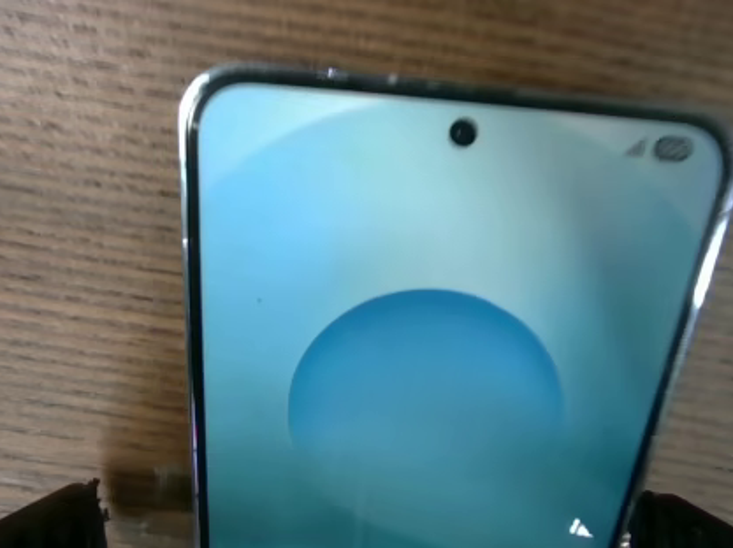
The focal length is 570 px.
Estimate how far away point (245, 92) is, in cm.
7.1
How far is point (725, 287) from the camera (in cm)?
8.8
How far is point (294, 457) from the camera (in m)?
0.088
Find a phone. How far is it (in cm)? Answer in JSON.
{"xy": [454, 236], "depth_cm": 7.6}
